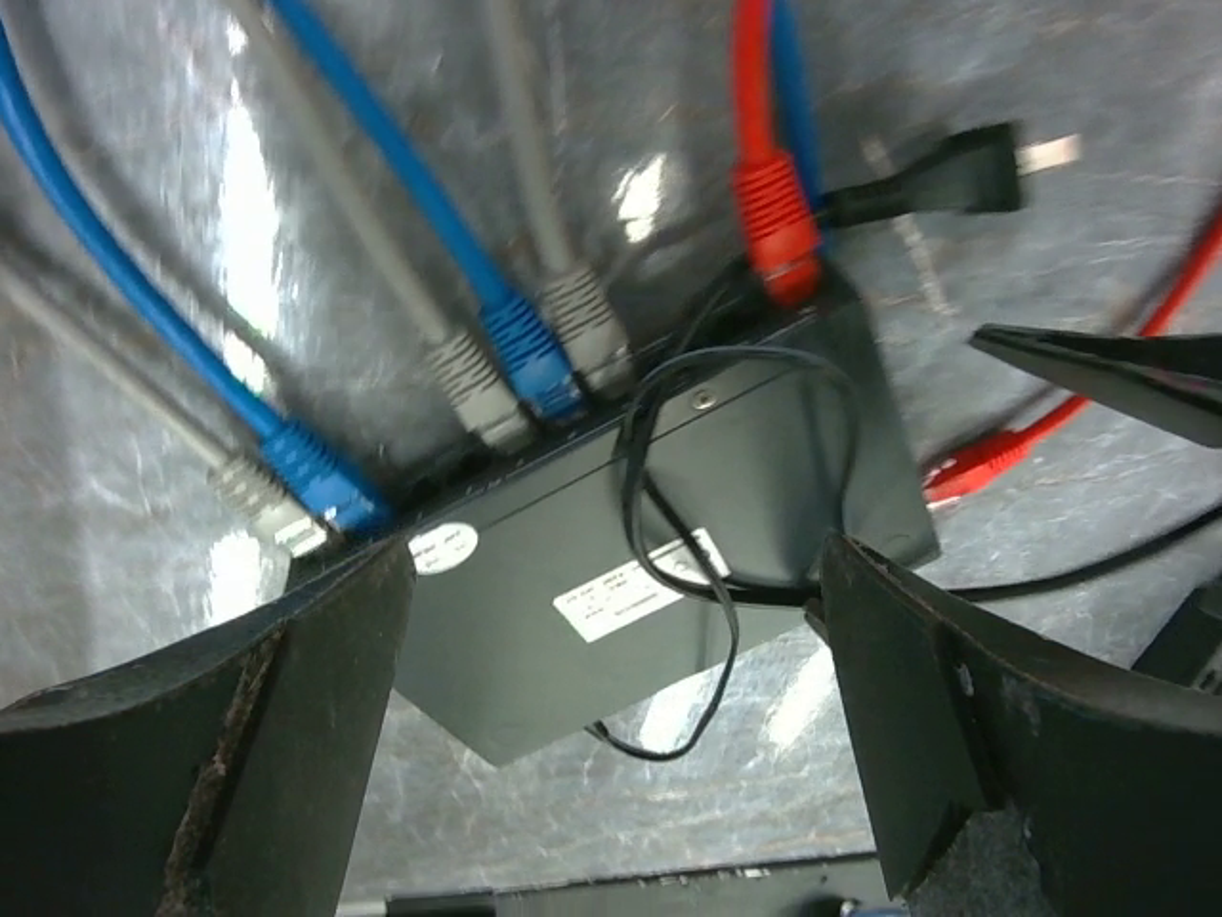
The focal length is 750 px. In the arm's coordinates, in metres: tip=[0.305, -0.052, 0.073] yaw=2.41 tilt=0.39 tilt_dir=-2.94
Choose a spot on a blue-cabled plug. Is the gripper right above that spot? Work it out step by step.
Blue-cabled plug: pixel (319, 478)
Where the gripper would land: (577, 458)
Offset right in the picture ≈ -0.062 m
Offset up in the picture ≈ -0.006 m
Picture right, in the arm's axes = (cos(yaw), sin(yaw)) = (cos(2.41), sin(2.41)) = (-0.744, 0.668)
Picture up, in the arm's axes = (-sin(yaw), cos(yaw)) = (-0.668, -0.744)
Move = offset right × picture right + offset up × picture up = -0.062 × (-0.744, 0.668) + (-0.006) × (-0.668, -0.744) = (0.050, -0.037) m
New position = tip + move = (0.305, -0.052) + (0.050, -0.037) = (0.355, -0.089) m
Length of the move = √(0.050² + (-0.037)²) = 0.062 m
Lined up (within 0.02 m)? 0.062 ≥ 0.02, so no
